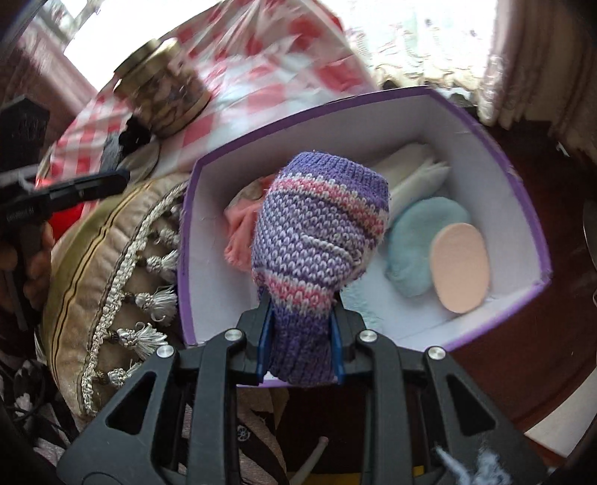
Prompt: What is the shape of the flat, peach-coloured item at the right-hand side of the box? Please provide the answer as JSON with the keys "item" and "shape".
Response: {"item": "flat peach-coloured item", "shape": "oval"}

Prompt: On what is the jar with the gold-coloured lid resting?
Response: The jar is resting on a red and white checked cloth.

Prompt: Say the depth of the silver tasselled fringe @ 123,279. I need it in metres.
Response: 0.155 m

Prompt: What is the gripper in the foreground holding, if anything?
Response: A knitted, striped sock-like item

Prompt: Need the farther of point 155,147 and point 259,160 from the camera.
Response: point 155,147

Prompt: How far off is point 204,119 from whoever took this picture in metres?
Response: 0.315 m

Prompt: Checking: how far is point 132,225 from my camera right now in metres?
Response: 0.187 m

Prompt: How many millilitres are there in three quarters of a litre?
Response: There are 750 millilitres in three quarters of a litre.

